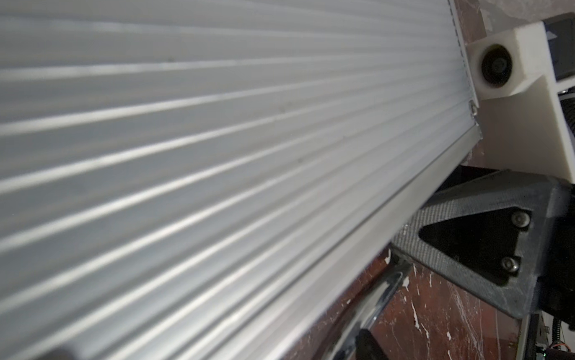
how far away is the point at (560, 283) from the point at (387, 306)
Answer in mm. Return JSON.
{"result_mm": 87}

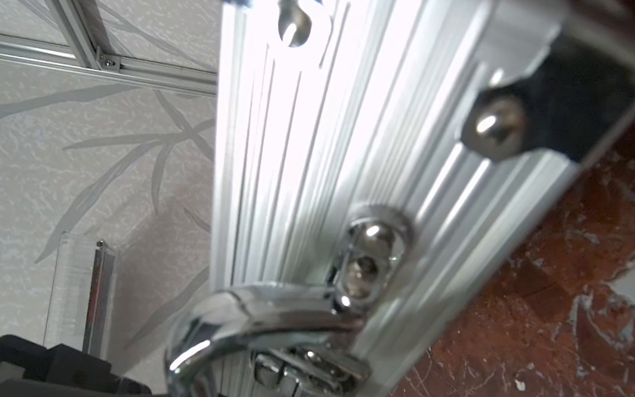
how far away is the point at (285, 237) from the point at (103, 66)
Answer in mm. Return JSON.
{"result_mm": 750}

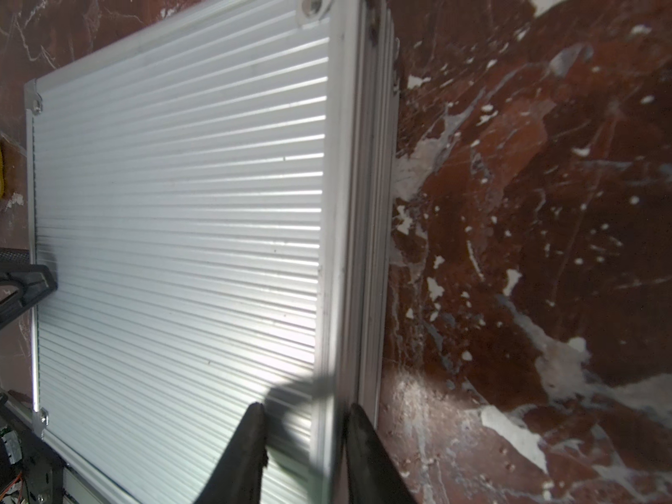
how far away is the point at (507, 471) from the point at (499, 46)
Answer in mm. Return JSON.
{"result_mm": 162}

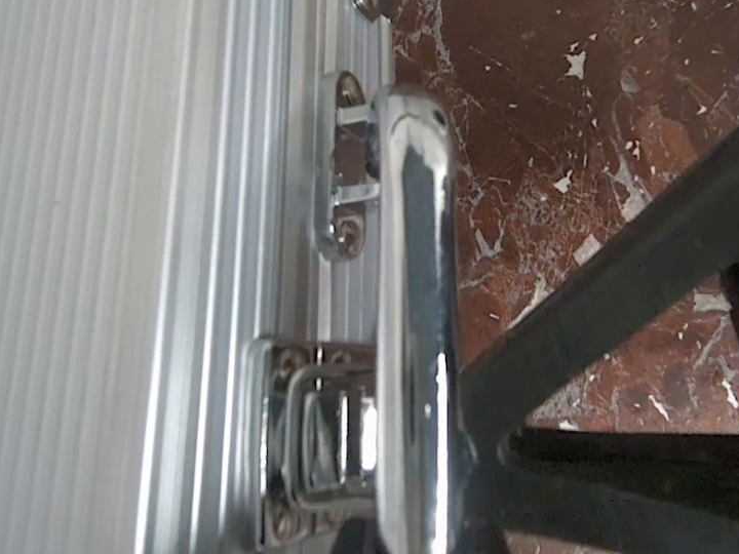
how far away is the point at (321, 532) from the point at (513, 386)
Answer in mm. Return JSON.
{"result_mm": 35}

